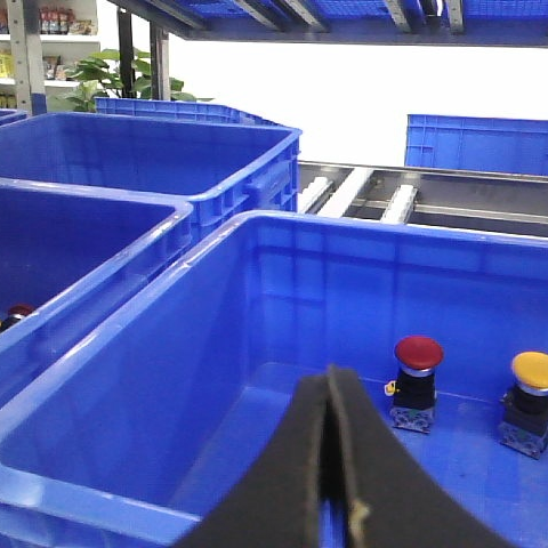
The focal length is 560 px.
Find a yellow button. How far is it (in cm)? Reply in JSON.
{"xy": [538, 370], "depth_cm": 41.3}
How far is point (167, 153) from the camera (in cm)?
82.4
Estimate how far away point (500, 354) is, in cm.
46.7
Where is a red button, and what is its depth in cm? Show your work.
Position in the image: (418, 351)
Opposite edges: (395, 352), (443, 352)
Size in pixels = 443 - 395 = 48 px
Physical size ≈ 3.7 cm
Depth = focal length × physical size / size in pixels = 560 × 3.7 / 48 = 43.2 cm
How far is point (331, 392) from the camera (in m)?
0.102
